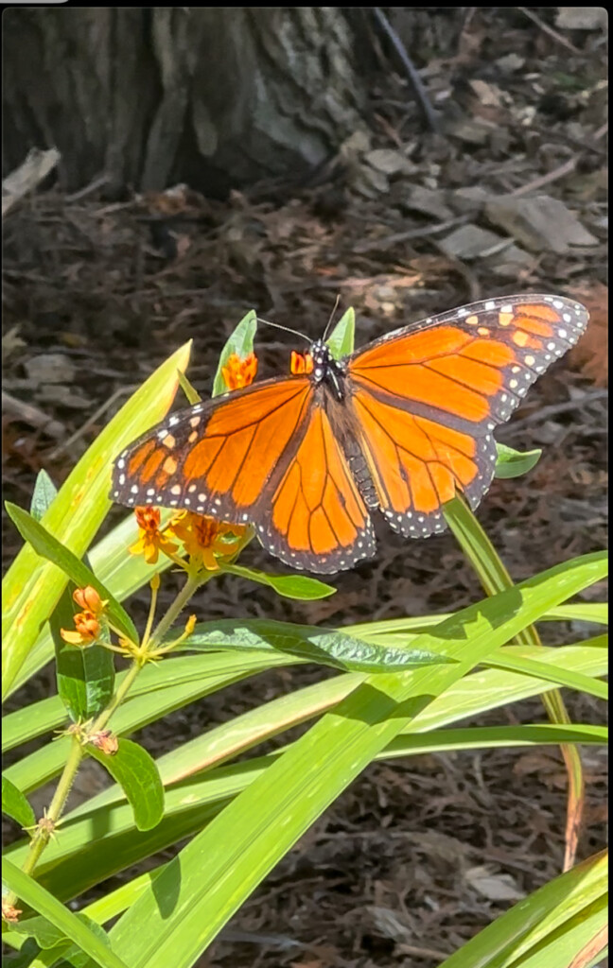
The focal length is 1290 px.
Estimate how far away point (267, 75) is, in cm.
50.0
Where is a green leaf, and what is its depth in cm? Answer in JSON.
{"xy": [307, 646], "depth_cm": 20.8}
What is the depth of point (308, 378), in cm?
23.7
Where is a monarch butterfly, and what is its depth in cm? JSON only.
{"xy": [355, 431], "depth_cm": 25.3}
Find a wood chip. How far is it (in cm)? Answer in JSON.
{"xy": [538, 223], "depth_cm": 49.9}
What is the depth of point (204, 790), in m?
0.280
